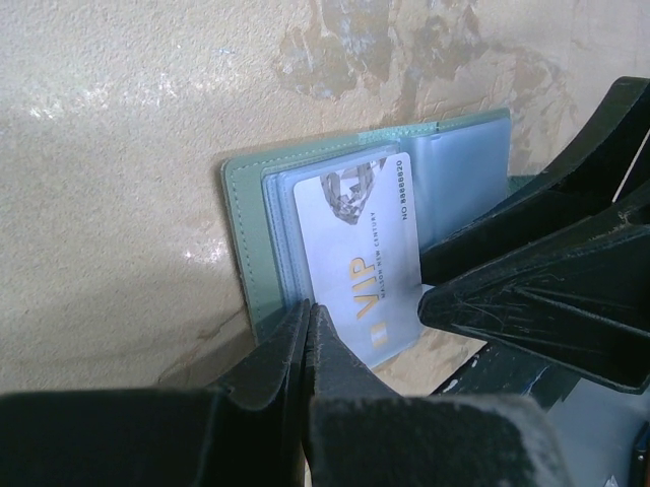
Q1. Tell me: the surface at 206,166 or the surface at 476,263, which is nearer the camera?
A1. the surface at 206,166

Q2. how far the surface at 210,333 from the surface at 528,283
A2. 11.3cm

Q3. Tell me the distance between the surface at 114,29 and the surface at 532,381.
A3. 34.0cm

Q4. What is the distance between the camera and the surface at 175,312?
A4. 12.7cm

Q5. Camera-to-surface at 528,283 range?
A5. 14.0cm

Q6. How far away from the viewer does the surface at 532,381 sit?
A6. 30.9cm

